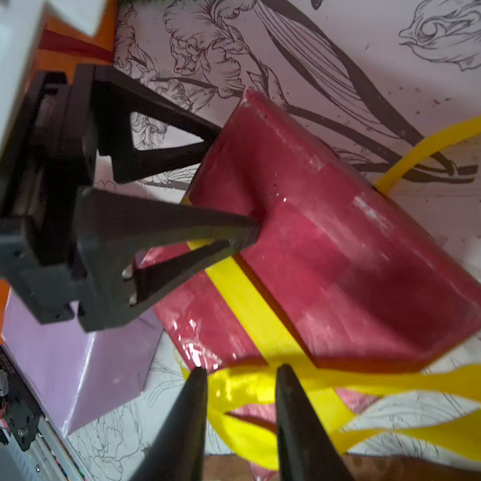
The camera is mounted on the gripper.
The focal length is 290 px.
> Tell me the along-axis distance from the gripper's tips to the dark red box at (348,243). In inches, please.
1.6
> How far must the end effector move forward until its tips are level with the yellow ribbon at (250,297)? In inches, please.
2.0
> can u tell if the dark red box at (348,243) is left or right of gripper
right
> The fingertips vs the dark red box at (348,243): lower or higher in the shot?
lower
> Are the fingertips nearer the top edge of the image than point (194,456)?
yes
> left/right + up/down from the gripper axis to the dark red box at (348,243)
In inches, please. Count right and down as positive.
1.8, -1.0
